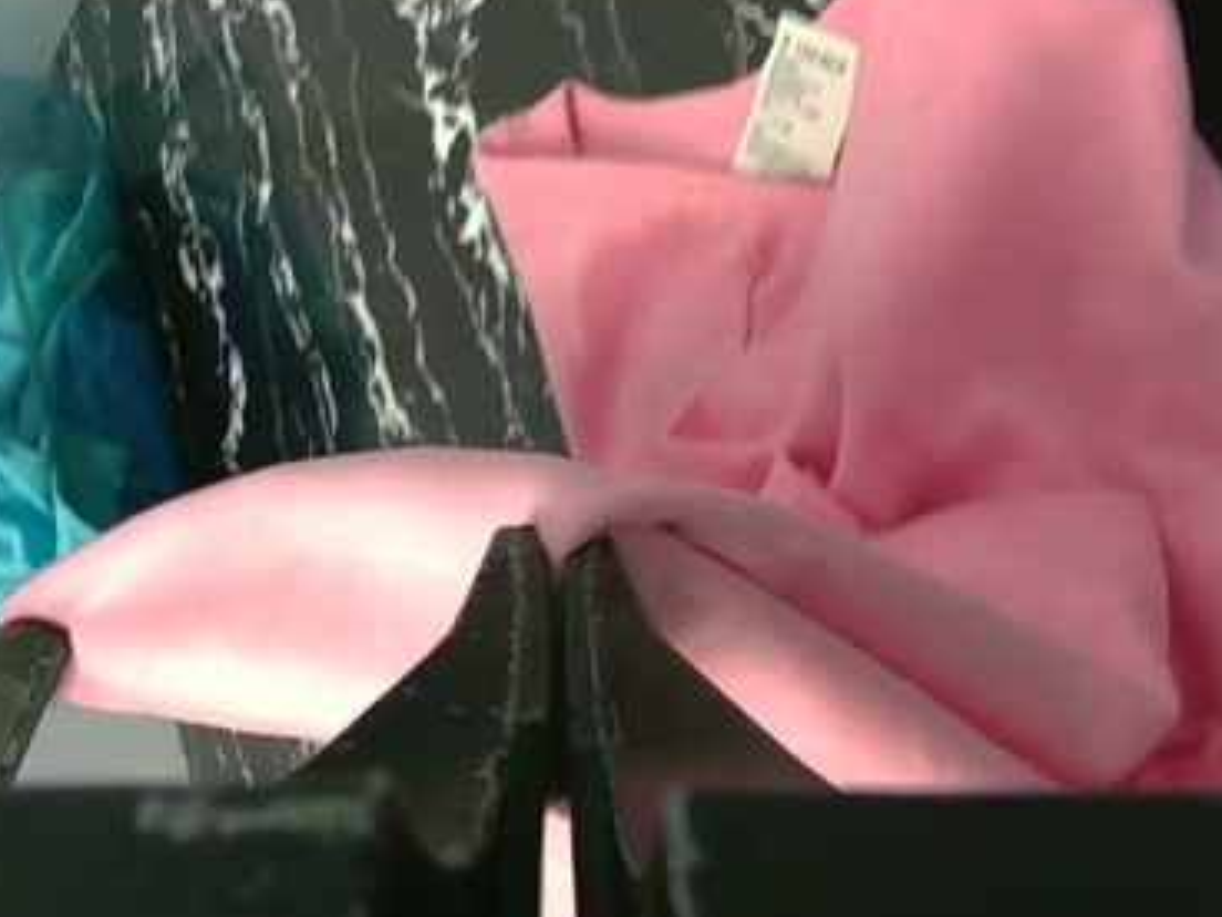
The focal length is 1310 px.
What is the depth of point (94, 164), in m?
0.734
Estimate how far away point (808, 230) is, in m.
0.301
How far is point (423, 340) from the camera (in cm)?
47.5
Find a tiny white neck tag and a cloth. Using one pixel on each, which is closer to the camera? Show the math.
Tiny white neck tag: at (795, 134), depth ≈ 30.1 cm
Cloth: at (971, 456), depth ≈ 26.0 cm
Depths: 26.0 < 30.1
Closer to the camera: cloth
